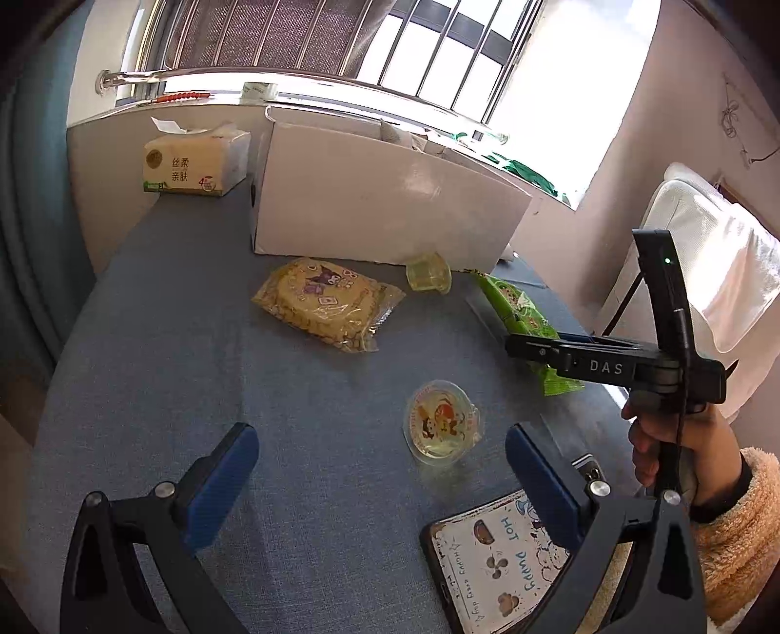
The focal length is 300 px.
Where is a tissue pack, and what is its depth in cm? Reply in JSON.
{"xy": [195, 164], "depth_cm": 26.9}
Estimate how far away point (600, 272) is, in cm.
85.3
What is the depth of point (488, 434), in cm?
18.6
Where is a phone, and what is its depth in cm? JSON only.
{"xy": [492, 562], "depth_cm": 11.3}
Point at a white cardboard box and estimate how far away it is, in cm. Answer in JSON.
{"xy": [385, 195], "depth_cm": 24.2}
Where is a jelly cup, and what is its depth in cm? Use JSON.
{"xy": [428, 273], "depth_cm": 27.0}
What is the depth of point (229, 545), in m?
0.095
